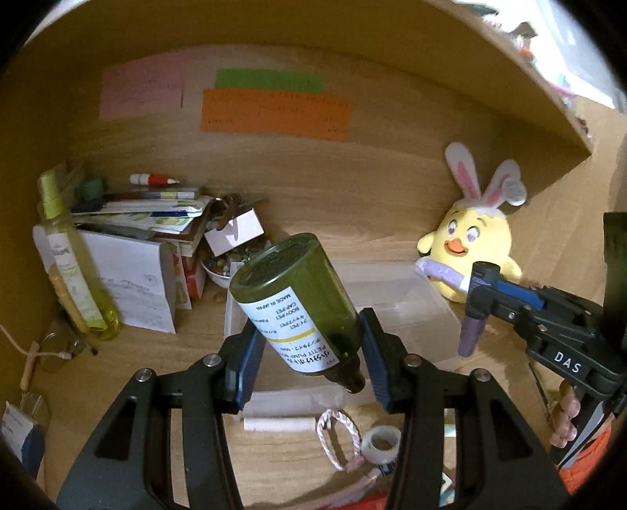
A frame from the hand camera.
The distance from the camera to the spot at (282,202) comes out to thirty-six centimetres.
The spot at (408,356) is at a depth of eight centimetres.
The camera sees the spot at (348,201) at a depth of thirty-eight centimetres.
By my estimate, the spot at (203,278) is thirty-two centimetres from the camera.
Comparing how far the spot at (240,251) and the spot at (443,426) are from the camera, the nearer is the spot at (443,426).
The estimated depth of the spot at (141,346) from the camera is twenty-three centimetres.
